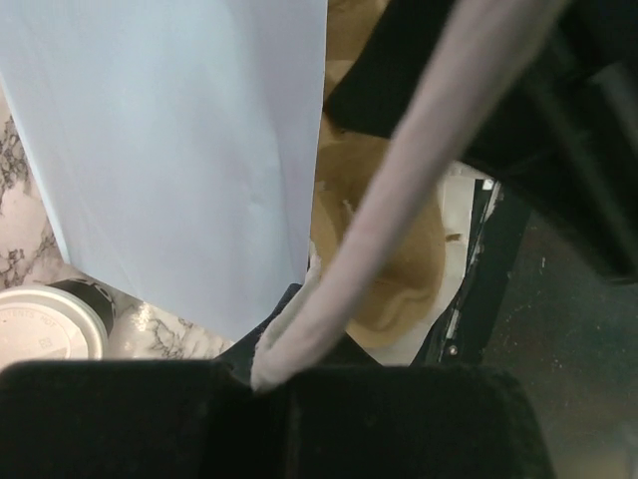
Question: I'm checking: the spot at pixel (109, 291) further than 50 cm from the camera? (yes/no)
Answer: no

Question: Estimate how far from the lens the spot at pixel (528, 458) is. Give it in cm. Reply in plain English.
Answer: Relative to the camera, the spot at pixel (528, 458) sits at a depth of 3.0 cm.

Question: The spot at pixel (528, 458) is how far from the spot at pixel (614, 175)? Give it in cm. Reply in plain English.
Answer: distance from the spot at pixel (614, 175) to the spot at pixel (528, 458) is roughly 8.7 cm

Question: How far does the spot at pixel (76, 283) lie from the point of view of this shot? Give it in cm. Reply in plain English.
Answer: From the viewpoint of this photo, the spot at pixel (76, 283) is 32.5 cm away.

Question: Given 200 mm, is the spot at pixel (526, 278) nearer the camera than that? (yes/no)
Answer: no

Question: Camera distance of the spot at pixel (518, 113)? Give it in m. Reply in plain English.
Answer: Measured from the camera, the spot at pixel (518, 113) is 0.103 m away.

